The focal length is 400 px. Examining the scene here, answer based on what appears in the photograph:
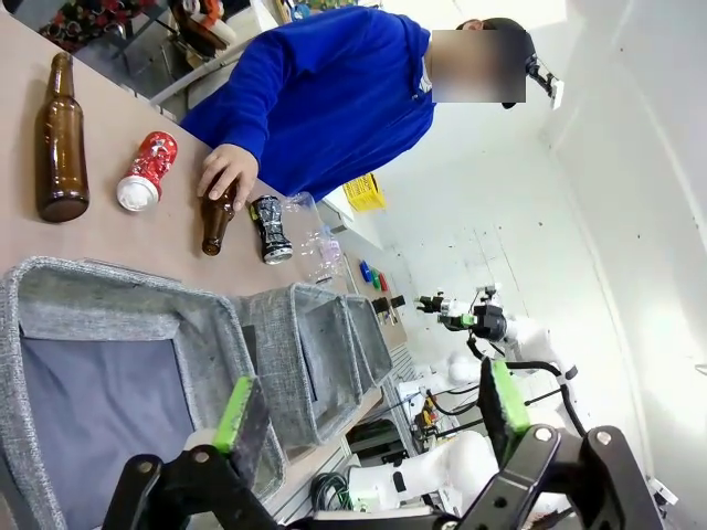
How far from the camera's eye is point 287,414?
0.47 meters

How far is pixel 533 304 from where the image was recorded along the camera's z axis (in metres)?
3.32

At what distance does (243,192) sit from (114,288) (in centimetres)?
34.7

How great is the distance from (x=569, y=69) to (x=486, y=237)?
5.507ft

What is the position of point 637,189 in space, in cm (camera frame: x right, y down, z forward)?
(189.9, -55.6, 218.1)

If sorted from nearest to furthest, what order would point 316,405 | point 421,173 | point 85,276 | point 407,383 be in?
point 85,276, point 316,405, point 407,383, point 421,173

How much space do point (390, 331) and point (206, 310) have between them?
2228 mm

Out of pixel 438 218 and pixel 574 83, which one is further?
pixel 438 218

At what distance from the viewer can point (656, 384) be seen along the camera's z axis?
8.457 ft

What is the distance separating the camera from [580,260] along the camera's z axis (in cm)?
323.1

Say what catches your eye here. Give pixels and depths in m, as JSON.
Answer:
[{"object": "red can", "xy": [146, 170], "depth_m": 0.410}]

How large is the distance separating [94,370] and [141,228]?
0.20 metres

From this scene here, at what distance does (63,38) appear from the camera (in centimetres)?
95.4

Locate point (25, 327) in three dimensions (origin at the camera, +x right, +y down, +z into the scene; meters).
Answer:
(-0.249, 0.042, 0.228)

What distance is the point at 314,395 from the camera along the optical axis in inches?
28.17

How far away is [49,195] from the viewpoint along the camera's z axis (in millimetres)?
268

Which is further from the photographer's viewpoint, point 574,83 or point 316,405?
point 574,83

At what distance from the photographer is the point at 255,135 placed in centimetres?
64.3
